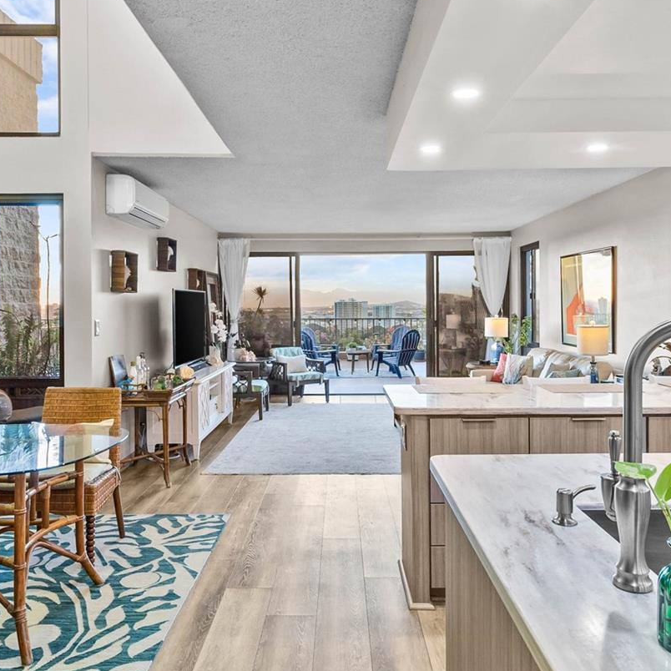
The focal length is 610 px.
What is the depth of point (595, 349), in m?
3.971
